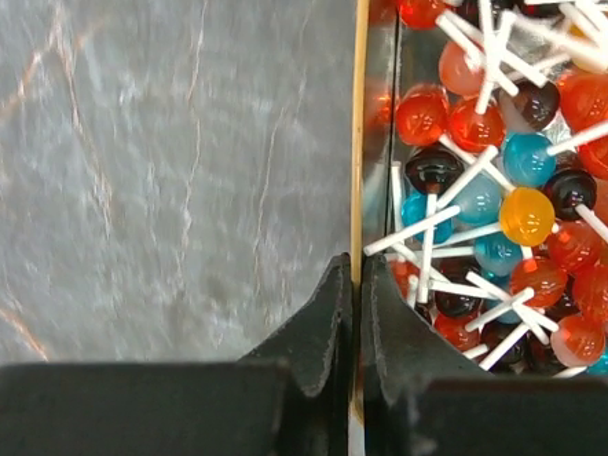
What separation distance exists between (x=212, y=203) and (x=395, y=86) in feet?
0.30

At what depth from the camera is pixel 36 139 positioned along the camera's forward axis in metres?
0.24

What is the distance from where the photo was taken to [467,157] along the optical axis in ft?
0.46

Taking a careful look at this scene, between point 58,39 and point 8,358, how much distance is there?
184mm

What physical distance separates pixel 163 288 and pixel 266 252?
5.8 cm

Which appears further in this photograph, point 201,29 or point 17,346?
point 17,346

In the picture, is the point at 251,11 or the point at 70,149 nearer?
the point at 251,11

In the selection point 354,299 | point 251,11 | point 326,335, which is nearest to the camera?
point 326,335

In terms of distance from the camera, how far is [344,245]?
0.635 ft

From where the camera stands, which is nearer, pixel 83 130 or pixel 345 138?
pixel 345 138

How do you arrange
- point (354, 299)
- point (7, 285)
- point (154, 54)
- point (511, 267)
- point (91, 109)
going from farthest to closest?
point (7, 285) → point (91, 109) → point (154, 54) → point (511, 267) → point (354, 299)

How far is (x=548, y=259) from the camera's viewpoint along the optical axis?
143 mm

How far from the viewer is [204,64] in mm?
189

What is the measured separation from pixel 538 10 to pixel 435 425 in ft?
0.39

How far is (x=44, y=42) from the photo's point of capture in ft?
0.70

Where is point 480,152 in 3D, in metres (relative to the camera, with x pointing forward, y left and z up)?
(0.137, -0.047, 0.020)

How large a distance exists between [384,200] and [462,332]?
0.04 meters

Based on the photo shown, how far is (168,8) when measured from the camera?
0.19 m

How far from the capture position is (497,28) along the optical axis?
0.411 ft

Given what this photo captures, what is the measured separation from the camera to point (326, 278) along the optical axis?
122 millimetres

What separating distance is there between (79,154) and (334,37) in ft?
0.41

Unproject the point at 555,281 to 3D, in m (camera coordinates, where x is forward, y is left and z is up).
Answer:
(0.140, -0.068, -0.015)

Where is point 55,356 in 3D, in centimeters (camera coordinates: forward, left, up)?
(29.3, 12.5, -6.5)
